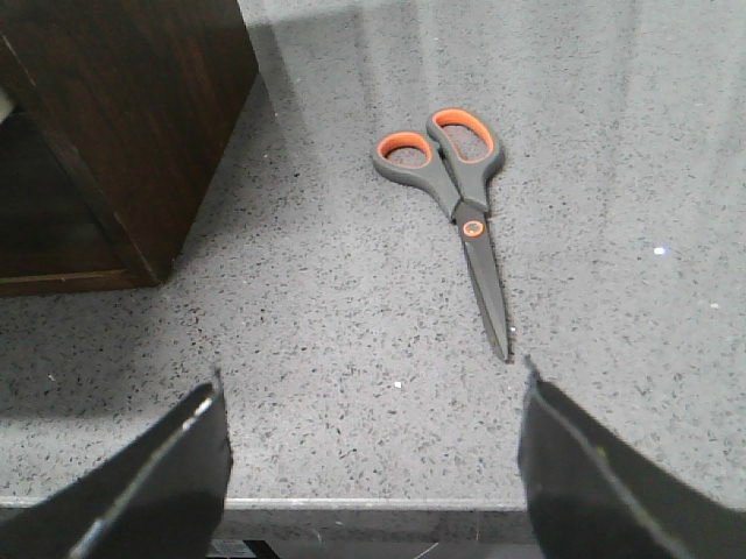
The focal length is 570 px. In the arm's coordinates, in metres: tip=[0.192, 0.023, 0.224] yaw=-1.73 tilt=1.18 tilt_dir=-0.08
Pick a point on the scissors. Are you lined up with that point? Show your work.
Scissors: pixel (459, 195)
Going straight down, the gripper lands: below the image
Gap right in the image ≈ 0.032 m
Gap up in the image ≈ 0.205 m
Image right, in the arm's axes = (cos(yaw), sin(yaw)) = (cos(-1.73), sin(-1.73)) = (-0.159, -0.987)
Image up, in the arm's axes = (-sin(yaw), cos(yaw)) = (0.987, -0.159)
Move = gap right × image right + gap up × image up = 0.032 × (-0.159, -0.987) + 0.205 × (0.987, -0.159) = (0.197, -0.064) m
New position = tip + move = (0.192, 0.023) + (0.197, -0.064) = (0.389, -0.041) m
Distance to move = √(0.197² + (-0.064)²) = 0.207 m
Lined up (within 0.02 m)? 0.207 ≥ 0.02, so no
